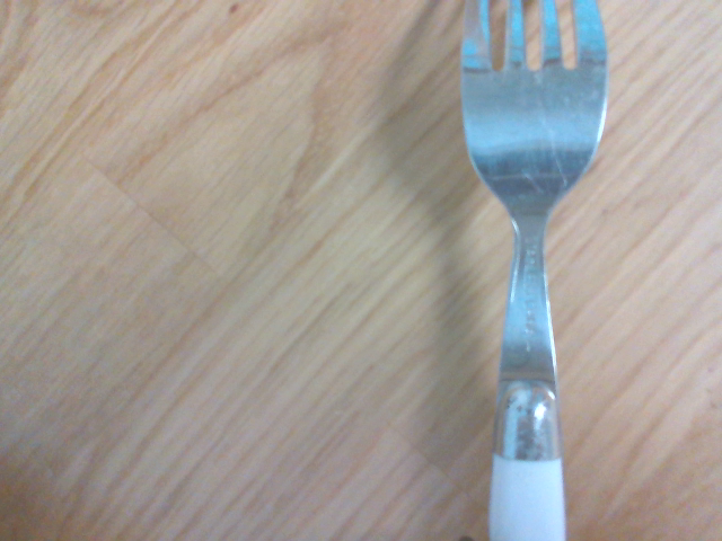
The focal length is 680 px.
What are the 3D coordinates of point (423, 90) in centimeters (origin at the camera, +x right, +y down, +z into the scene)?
(1.4, -4.0, 15.6)

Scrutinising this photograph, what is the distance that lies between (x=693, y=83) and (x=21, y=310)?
16.3cm

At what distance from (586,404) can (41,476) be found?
0.13 metres

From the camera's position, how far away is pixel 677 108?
0.487ft

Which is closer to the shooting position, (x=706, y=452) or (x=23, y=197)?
(x=706, y=452)

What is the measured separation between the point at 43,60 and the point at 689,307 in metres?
0.16

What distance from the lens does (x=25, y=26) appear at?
171 millimetres

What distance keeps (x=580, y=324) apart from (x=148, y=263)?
100mm

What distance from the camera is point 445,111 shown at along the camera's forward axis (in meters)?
0.15

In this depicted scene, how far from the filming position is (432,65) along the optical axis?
0.16 meters

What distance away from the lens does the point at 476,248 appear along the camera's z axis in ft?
0.50

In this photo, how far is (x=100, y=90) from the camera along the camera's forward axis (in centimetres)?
16.7

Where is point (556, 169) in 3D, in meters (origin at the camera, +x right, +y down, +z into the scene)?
(0.039, -0.019, 0.137)

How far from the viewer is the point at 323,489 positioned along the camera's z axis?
15.6 cm

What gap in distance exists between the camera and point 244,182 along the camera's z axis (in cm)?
16.1

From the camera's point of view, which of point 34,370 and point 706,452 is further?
point 34,370

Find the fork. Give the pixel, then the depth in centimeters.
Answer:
[531,225], 14.0 centimeters
